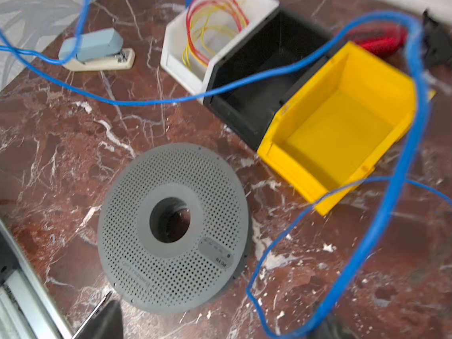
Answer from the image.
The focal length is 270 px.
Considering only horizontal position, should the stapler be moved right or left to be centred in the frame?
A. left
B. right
B

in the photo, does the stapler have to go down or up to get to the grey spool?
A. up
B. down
B

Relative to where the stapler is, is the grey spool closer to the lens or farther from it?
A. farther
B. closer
B

